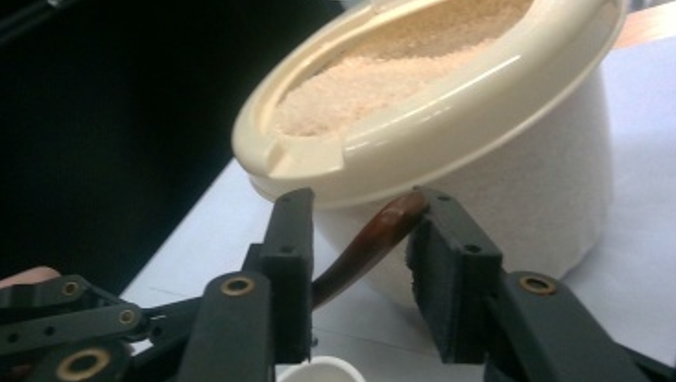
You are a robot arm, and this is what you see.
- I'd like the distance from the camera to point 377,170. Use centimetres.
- 14.4 centimetres
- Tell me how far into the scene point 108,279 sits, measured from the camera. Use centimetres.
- 102.5 centimetres
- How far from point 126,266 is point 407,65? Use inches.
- 42.0 inches
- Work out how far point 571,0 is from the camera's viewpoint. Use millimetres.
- 148 millimetres
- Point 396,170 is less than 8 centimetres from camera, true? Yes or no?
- No
